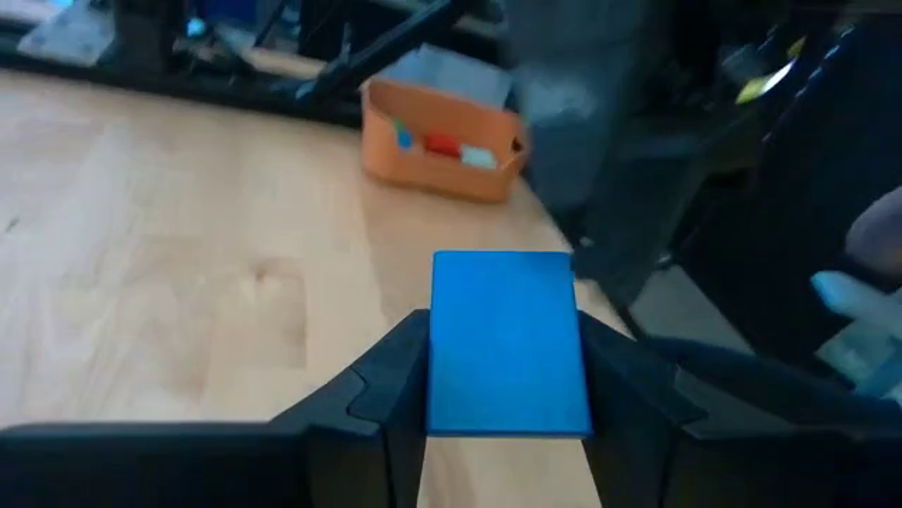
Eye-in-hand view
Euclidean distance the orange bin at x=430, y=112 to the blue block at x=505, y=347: 41.3 cm
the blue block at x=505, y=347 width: 3.0 cm
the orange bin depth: 46.5 cm
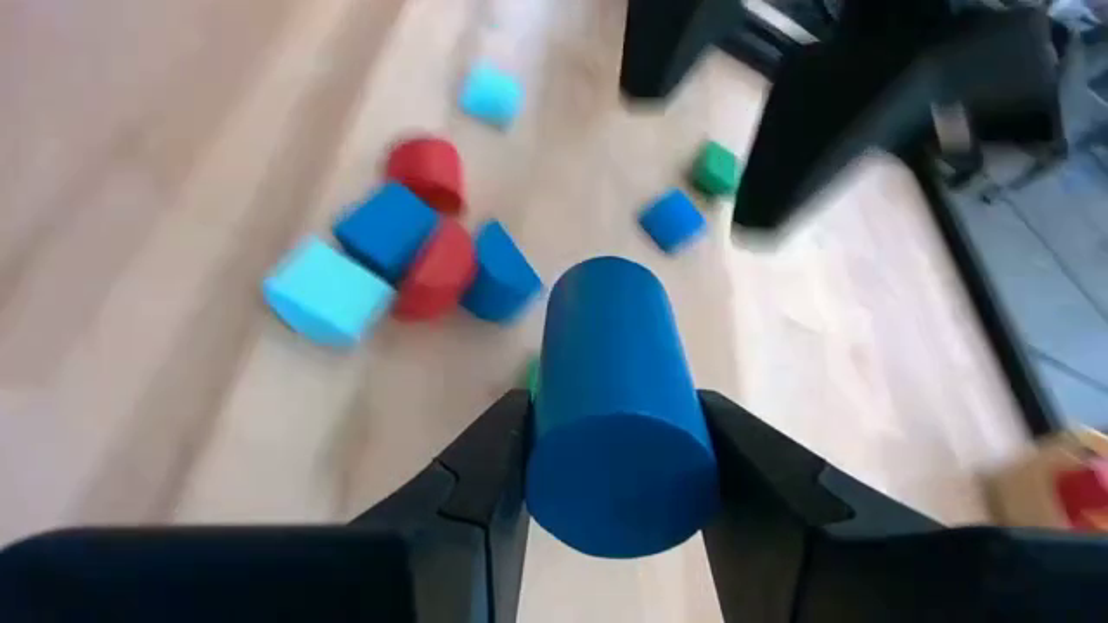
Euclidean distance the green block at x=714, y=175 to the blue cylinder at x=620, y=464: 33.0 cm
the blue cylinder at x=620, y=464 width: 2.6 cm
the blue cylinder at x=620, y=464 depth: 8.3 cm
